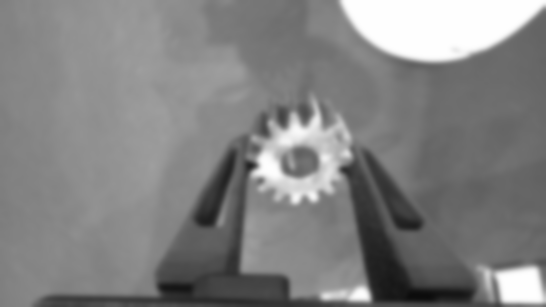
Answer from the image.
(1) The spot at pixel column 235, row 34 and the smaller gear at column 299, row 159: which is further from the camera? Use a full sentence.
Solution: Comparing the smaller gear at column 299, row 159 and the spot at pixel column 235, row 34, the more distant object is the spot at pixel column 235, row 34.
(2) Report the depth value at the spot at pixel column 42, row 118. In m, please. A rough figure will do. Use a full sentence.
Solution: The range from the camera to the spot at pixel column 42, row 118 is 0.19 metres.
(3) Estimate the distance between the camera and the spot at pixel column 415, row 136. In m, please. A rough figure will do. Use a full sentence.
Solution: The z-distance from the camera to the spot at pixel column 415, row 136 is 0.21 metres.
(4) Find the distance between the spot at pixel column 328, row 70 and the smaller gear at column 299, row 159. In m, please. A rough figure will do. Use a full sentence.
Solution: The estimated distance from the smaller gear at column 299, row 159 to the spot at pixel column 328, row 70 is 0.10 metres.
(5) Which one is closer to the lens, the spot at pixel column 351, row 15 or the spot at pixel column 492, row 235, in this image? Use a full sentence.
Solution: Between the spot at pixel column 351, row 15 and the spot at pixel column 492, row 235, the one more in the foreground is the spot at pixel column 351, row 15.
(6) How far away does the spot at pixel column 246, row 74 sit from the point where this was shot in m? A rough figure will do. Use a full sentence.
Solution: Judging by eye, the spot at pixel column 246, row 74 is 0.18 metres from the camera.
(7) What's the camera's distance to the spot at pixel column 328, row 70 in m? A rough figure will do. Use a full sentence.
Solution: The distance from the camera to the spot at pixel column 328, row 70 is 0.18 metres.
